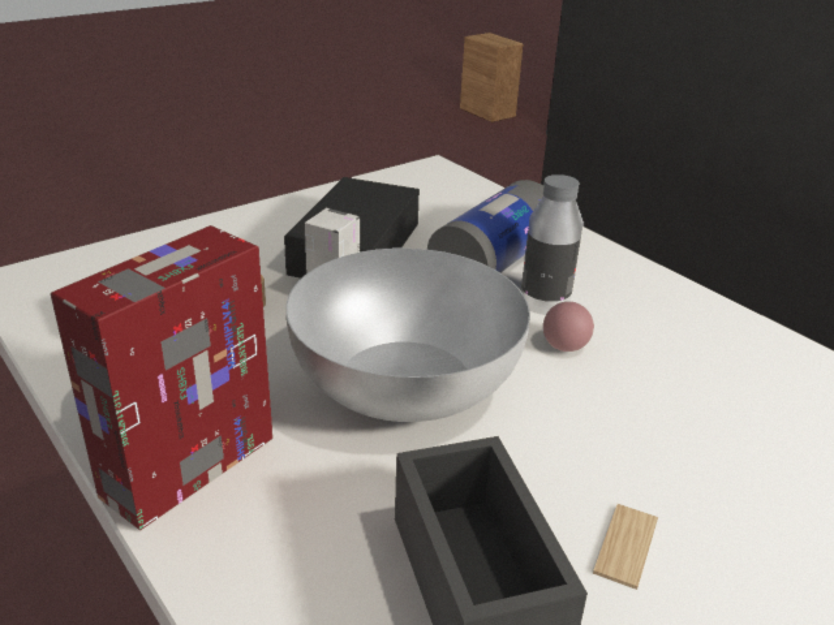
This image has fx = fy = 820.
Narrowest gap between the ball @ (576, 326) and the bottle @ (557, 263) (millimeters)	31 millimetres
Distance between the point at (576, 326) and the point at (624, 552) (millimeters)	219 millimetres
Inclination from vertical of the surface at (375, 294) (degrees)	29 degrees
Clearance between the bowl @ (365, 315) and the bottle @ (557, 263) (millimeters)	75 millimetres
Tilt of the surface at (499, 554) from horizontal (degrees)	0 degrees
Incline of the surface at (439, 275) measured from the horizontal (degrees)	78 degrees
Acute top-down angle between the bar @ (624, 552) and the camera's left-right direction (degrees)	65 degrees
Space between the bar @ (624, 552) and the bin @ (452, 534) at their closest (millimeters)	39 millimetres
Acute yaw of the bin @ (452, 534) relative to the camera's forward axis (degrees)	18 degrees
